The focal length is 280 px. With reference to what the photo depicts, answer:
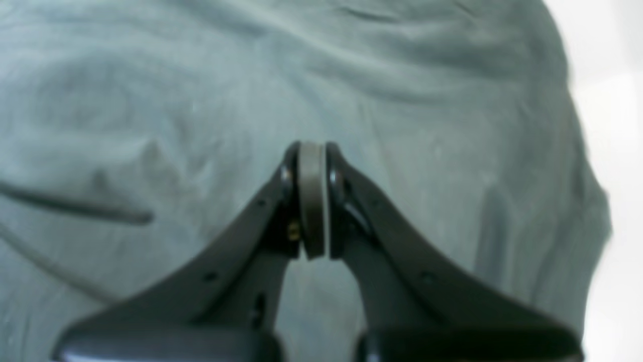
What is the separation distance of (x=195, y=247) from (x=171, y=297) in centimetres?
12.9

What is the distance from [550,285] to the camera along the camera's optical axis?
170 mm

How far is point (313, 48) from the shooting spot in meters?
0.191

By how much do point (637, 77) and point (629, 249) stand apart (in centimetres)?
11.9

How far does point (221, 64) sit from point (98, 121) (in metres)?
0.088

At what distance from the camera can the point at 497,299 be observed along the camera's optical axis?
5.2 centimetres

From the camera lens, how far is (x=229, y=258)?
0.062 meters

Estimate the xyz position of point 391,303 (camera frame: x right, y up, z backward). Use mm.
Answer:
(16, -29, -65)

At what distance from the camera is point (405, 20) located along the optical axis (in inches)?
7.45

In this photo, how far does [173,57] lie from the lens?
189 millimetres

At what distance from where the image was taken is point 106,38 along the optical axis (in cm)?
18.5

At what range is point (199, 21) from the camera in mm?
191

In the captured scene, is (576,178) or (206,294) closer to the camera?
(206,294)

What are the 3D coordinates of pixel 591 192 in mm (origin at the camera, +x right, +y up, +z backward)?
(175, -7, -177)

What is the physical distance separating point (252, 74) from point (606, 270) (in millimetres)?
264

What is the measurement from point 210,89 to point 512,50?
21.1 cm

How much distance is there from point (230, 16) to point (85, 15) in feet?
0.329

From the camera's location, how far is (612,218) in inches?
6.89

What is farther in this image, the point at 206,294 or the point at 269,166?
the point at 269,166

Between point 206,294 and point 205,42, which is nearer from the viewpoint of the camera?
point 206,294

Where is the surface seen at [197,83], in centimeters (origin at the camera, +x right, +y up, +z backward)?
(-8.6, 6.8, -18.9)
